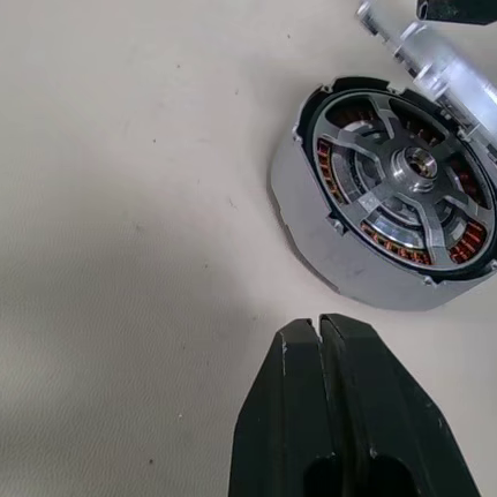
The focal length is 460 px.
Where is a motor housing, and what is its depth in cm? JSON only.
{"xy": [325, 243], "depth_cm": 14.4}
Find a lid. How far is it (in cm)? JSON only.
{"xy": [459, 90], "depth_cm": 12.3}
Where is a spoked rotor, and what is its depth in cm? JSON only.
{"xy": [406, 171], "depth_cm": 15.5}
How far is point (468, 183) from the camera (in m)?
0.167
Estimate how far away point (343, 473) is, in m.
0.062
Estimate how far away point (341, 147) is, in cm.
15.2
